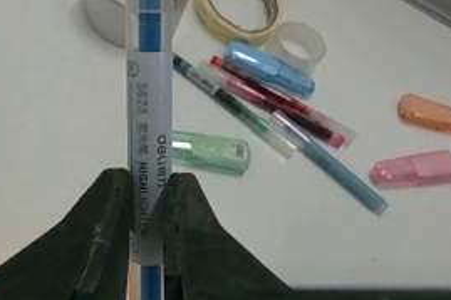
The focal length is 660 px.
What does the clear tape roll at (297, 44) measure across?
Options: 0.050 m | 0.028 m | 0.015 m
0.050 m

